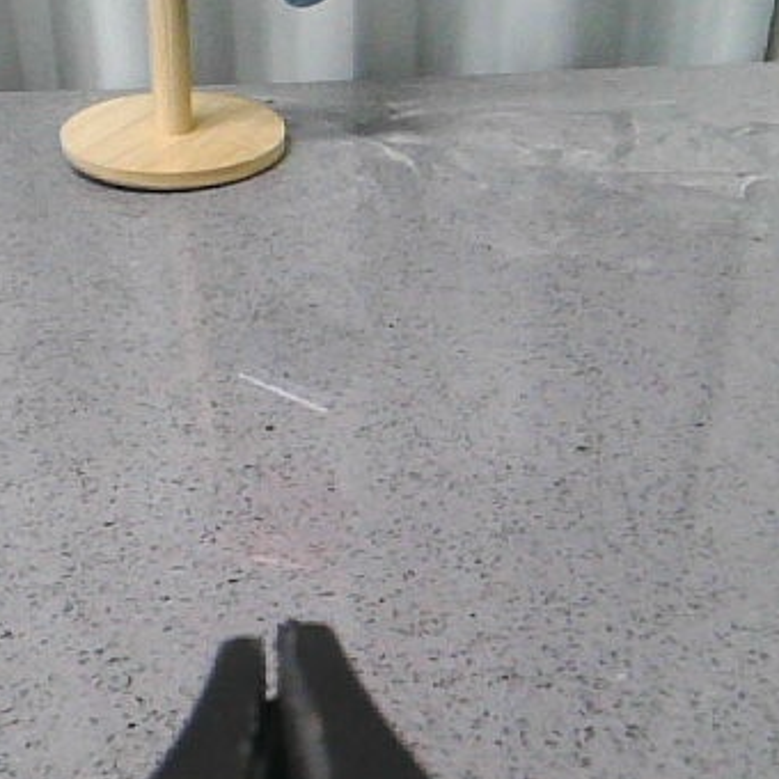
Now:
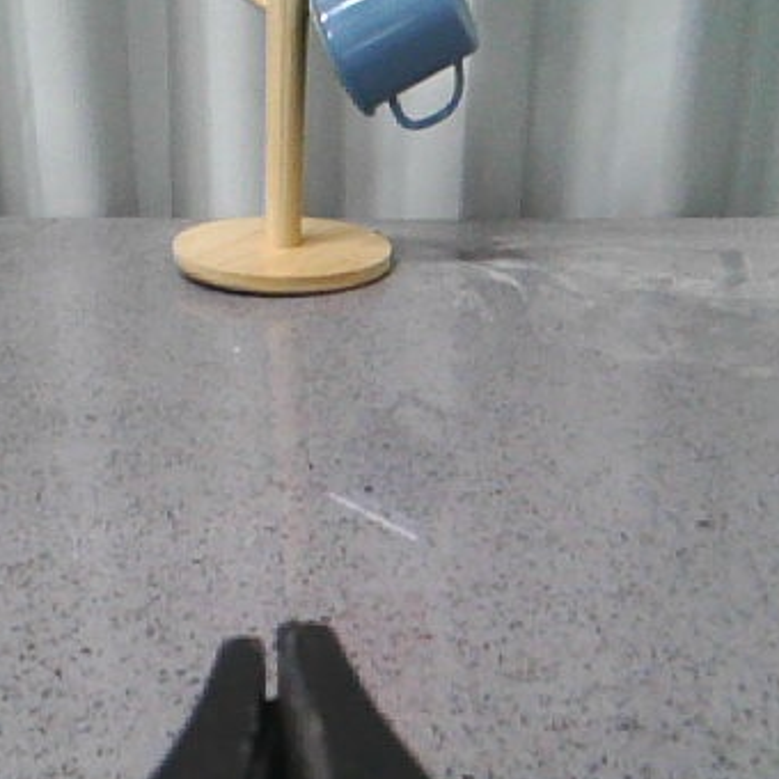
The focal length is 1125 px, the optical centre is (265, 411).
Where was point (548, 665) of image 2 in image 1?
[437, 617]
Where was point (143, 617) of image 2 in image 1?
[60, 592]
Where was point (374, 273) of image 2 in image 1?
[269, 160]
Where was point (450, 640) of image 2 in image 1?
[348, 596]
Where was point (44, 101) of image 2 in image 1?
out of view
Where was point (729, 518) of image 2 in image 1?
[605, 440]
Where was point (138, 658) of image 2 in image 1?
[58, 639]
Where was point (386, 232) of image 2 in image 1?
[279, 103]
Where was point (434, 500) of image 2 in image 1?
[333, 437]
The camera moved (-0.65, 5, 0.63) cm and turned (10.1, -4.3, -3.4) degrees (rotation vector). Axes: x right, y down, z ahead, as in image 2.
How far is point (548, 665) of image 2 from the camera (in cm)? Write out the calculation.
Match in image 1: (437, 617)
Lens distortion: small
Corrected for the turn = (437, 617) rotated by (-10.1, 4.3, 3.4) degrees = (516, 849)
Parallax in y = 849 − 665 = 184 px
Pixels from centre = 849 − 411 = 438 px
Depth = (focal length × move down − pixels from centre × move ahead) ÷ parallax = (1125 × 5 − 438 × 0.63) ÷ 184 = (5625 − 275.94) ÷ 184 = 5349.06 ÷ 184 = 29.1 cm
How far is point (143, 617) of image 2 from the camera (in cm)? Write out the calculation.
Match in image 1: (60, 592)
Lens distortion: small
Corrected for the turn = (60, 592) rotated by (-10.1, 4.3, 3.4) degrees = (123, 790)
Parallax in y = 790 − 617 = 173 px
Pixels from centre = 790 − 411 = 379 px
Depth = (focal length × move down − pixels from centre × move ahead) ÷ parallax = (1125 × 5 − 379 × 0.63) ÷ 173 = (5625 − 238.77) ÷ 173 = 5386.23 ÷ 173 = 31.1 cm
